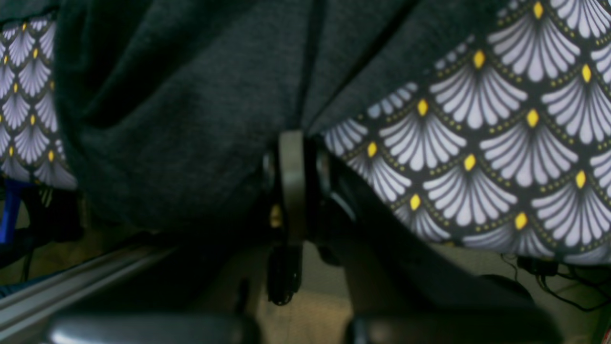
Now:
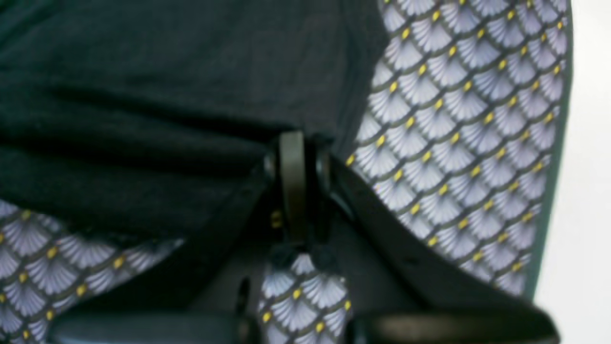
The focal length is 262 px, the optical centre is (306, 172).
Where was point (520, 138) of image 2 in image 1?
out of view
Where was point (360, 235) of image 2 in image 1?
on the gripper
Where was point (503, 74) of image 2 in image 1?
out of view
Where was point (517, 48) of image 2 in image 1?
out of view
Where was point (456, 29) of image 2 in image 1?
out of view
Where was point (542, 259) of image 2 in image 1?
out of view
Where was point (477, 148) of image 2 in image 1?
out of view
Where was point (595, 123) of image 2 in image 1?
out of view
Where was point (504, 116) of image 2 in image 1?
out of view
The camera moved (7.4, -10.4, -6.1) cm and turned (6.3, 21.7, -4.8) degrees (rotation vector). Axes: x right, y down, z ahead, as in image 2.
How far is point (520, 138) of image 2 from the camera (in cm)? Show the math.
Match in image 1: out of view, so can't triangulate
Estimated depth ~ 20.7 cm
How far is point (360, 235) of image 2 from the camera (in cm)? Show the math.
Match in image 1: it moves with the camera, so can't triangulate
Estimated depth ~ 7.1 cm
